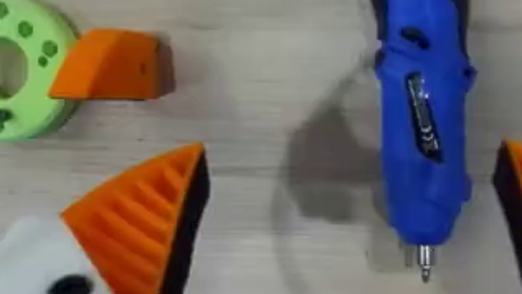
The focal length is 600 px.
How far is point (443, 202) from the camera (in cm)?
32.4
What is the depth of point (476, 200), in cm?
36.5
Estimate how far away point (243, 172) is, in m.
0.37
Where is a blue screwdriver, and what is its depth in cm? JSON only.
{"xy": [422, 56], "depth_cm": 32.2}
